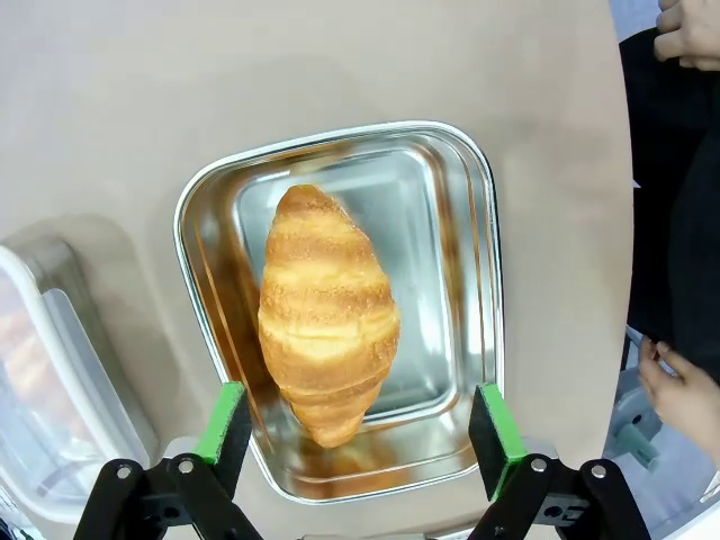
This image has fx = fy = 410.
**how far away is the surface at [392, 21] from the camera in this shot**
0.177 m.

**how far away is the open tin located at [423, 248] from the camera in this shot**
0.214 m.

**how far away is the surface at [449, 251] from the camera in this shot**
0.206 m.

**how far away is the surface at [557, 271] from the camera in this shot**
0.230 m.

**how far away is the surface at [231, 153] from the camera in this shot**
0.193 m.

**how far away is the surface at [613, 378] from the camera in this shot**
0.266 m.

